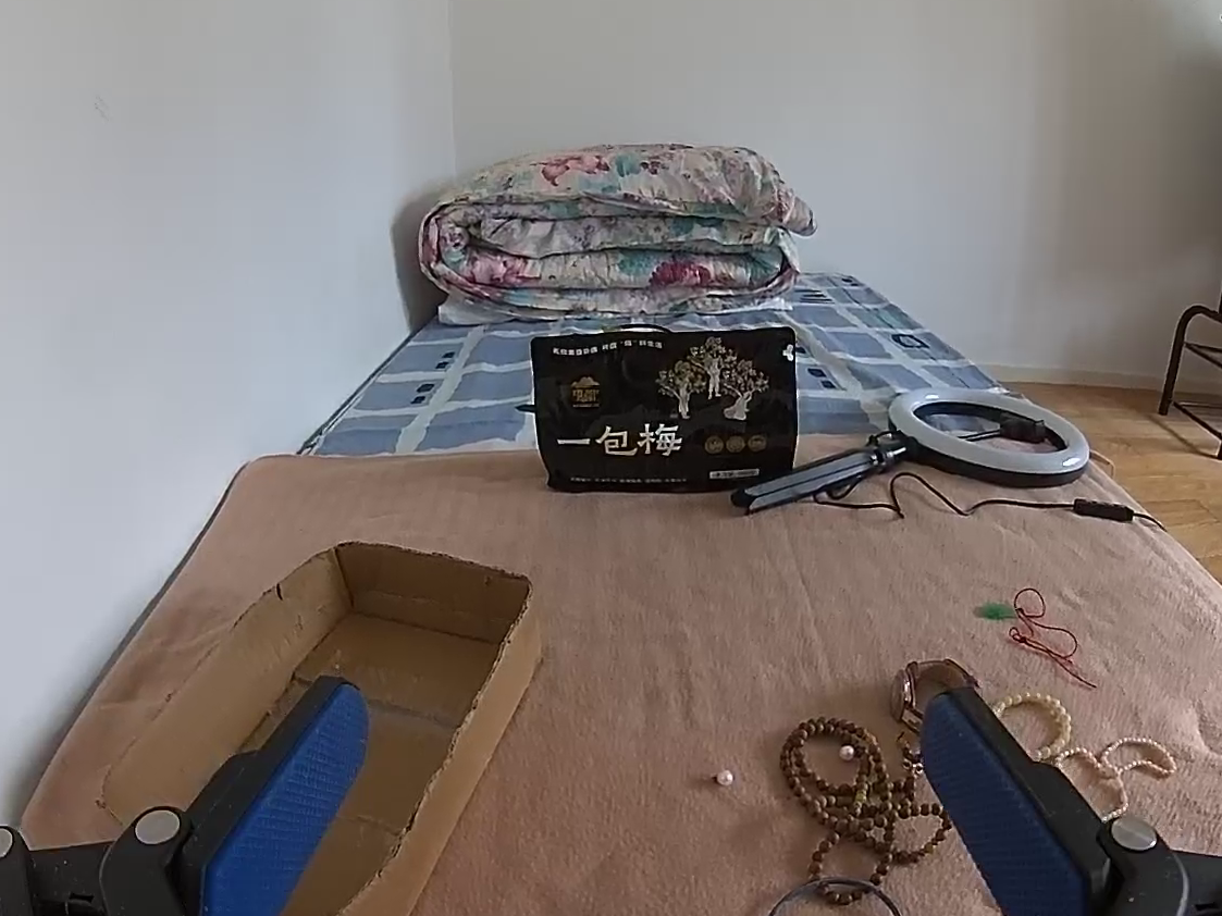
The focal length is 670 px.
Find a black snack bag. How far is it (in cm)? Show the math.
Location: (643, 410)
Opposite edges: (535, 413), (796, 407)
Span in pixels = √((796 − 535)² + (413 − 407)²) = 261 px
Real span ≈ 23.6 cm
Distance = focal length × real span ÷ span in pixels = 670 × 23.6 ÷ 261 = 60.6 cm
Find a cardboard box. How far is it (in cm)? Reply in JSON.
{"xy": [437, 636], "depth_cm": 45.1}
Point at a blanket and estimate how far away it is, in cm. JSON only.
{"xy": [643, 229], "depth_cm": 118.7}
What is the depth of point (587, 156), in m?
1.149
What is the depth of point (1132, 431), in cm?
154.0
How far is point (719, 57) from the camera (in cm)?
141.8
